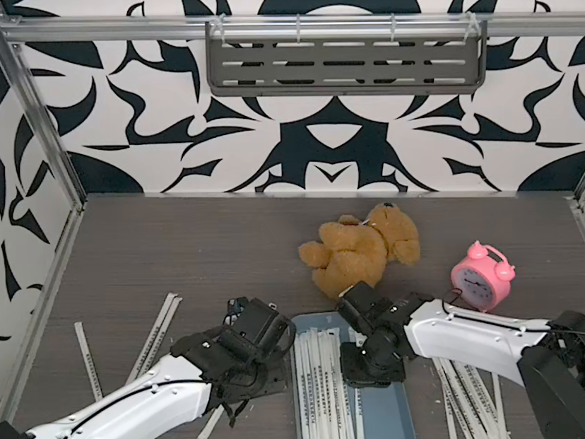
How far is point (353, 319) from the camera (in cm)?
78.5
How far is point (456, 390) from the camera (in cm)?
92.6
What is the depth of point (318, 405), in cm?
91.2
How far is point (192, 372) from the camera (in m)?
0.580
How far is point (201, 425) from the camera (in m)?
0.565
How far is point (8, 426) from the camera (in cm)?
45.3
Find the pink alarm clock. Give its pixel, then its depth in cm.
(484, 270), 98.1 cm
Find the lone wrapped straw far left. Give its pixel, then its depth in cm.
(80, 333), 100.2 cm
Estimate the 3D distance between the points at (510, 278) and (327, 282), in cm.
33.5
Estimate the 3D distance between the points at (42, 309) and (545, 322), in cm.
96.2
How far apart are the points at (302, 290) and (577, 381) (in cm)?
58.8
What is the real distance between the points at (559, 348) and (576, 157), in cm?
78.2
